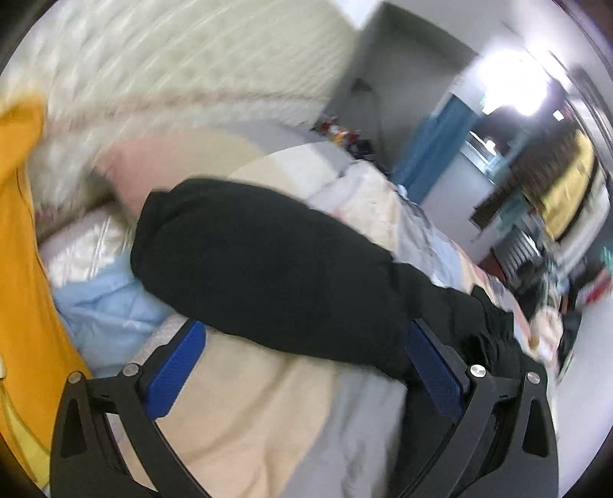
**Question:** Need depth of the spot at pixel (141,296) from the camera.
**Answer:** approximately 210 millimeters

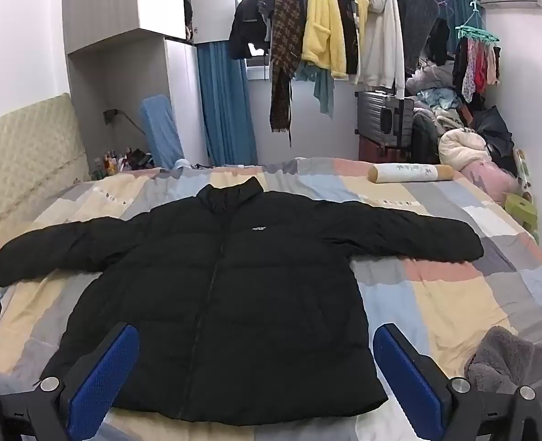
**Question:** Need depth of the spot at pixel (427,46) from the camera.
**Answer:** approximately 1578 millimeters

